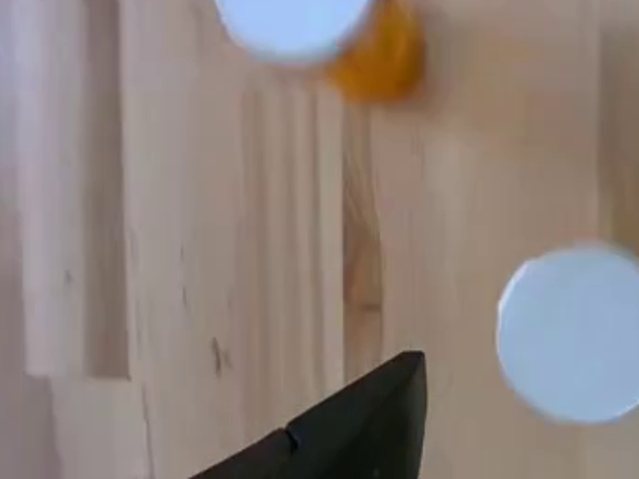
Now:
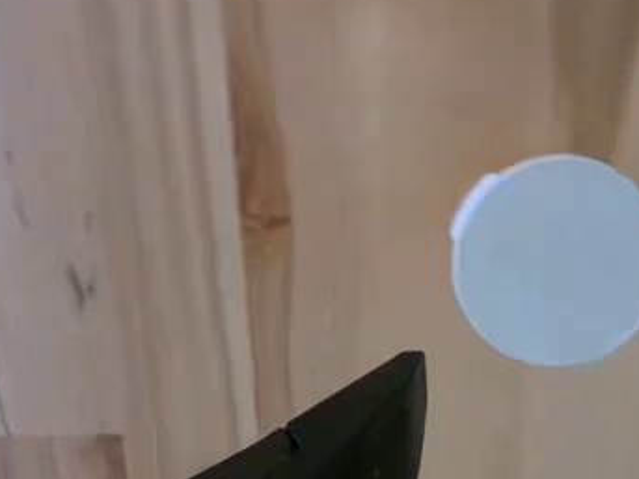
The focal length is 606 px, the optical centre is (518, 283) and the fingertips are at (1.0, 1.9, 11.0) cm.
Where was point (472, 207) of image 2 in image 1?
[511, 288]
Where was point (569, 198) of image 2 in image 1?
[589, 277]
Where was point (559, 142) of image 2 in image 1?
[604, 236]
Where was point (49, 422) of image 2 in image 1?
[182, 468]
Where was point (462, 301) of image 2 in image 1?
[503, 360]
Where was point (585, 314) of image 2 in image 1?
[606, 374]
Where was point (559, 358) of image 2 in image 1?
[589, 413]
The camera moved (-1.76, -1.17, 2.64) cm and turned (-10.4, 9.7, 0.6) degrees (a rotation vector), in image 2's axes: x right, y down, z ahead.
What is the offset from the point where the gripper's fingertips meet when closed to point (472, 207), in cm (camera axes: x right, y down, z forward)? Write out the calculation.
In image 1: (511, 288)
Lens distortion: small
Corrected for the turn = (511, 288) rotated by (10.4, -9.7, -0.6) degrees = (405, 176)
Shift in x = 405 - 472 = -67 px
Pixels from centre = 405 - 518 = -113 px
Depth = (focal length * move right - pixels from centre * move ahead) / shift = (606 * (-1.76) - (-113) * 2.64) / (-67) = (-1066.56 - (-298.32)) / (-67) = -768.24 / (-67) = 11.5 cm
Right of the camera = (x - centre x) * depth / focal length = (472 - 518) * 11.5 / 606 = -0.9 cm
Down from the camera = (y - centre y) * depth / focal length = (207 - 283) * 11.5 / 606 = -1.4 cm
Offset = (right, down, depth) - fingertips = (-0.9, -1.4, 11.5) - (1.0, 1.9, 11.0) = (-1.9, -3.3, 0.5) cm
Between the fingers? no
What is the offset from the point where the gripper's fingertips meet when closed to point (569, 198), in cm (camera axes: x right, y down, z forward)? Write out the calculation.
In image 1: (589, 277)
Lens distortion: small
Corrected for the turn = (589, 277) rotated by (10.4, -9.7, -0.6) degrees = (485, 165)
Shift in x = 485 - 569 = -84 px
Pixels from centre = 485 - 518 = -33 px
Depth = (focal length * move right - pixels from centre * move ahead) / shift = (606 * (-1.76) - (-33) * 2.64) / (-84) = (-1066.56 - (-87.12)) / (-84) = -979.44 / (-84) = 11.7 cm
Right of the camera = (x - centre x) * depth / focal length = (569 - 518) * 11.7 / 606 = 1.0 cm
Down from the camera = (y - centre y) * depth / focal length = (198 - 283) * 11.7 / 606 = -1.6 cm
Offset = (right, down, depth) - fingertips = (1.0, -1.6, 11.7) - (1.0, 1.9, 11.0) = (0.0, -3.5, 0.7) cm
Between the fingers? no
